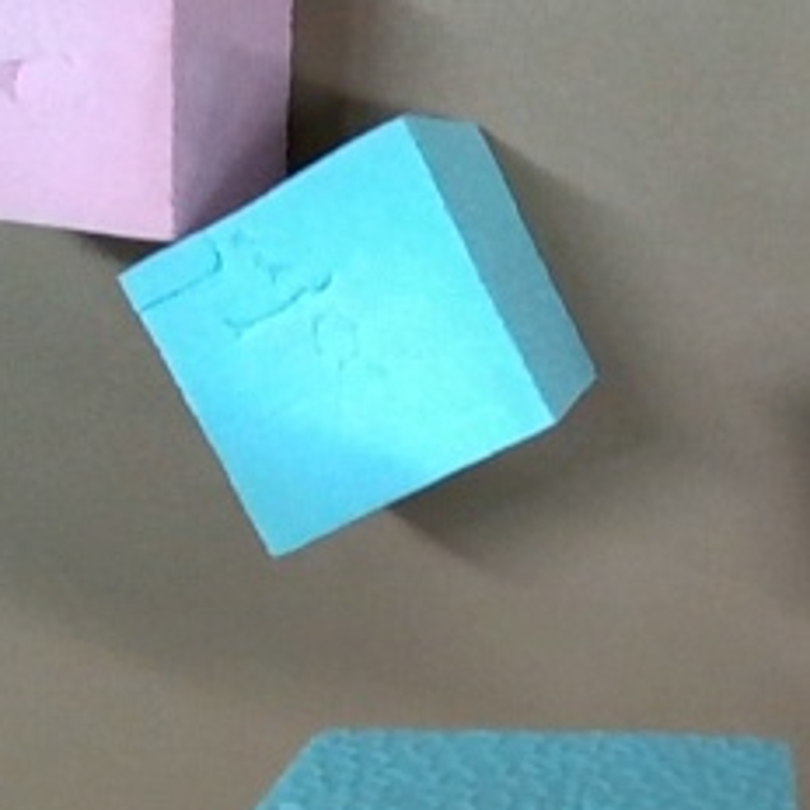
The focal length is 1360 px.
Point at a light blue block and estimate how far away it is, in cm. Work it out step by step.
Pixel: (368, 336)
Opposite edges: (288, 182), (436, 478)
Size in pixels = √((436 − 288)² + (478 − 182)²) = 331 px
True size ≈ 5.7 cm
Depth = focal length × true size / size in pixels = 1360 × 5.7 / 331 = 23.4 cm
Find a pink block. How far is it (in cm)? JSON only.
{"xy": [75, 26], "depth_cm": 23.1}
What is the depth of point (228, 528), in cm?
31.9
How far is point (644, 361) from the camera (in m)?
0.293
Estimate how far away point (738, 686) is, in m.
0.312
